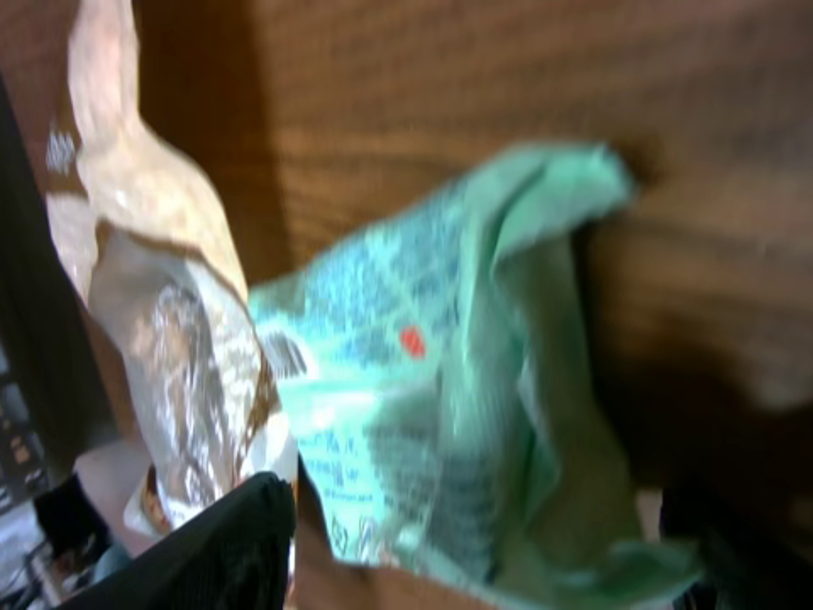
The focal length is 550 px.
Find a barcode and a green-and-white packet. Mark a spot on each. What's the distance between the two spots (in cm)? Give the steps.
Barcode: at (282, 349), depth ≈ 13.8 cm
Green-and-white packet: at (420, 331), depth ≈ 10.4 cm
Gap in the image plane ≈ 4.0 cm
Depth gap = 13.8 - 10.4 = 3.4 cm
Distance = √(gap in the image plane² + depth gap²) = √(4.0² + 3.4²) = 5.2 cm
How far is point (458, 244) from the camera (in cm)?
9.2
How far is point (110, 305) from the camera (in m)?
0.185
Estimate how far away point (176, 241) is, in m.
0.152
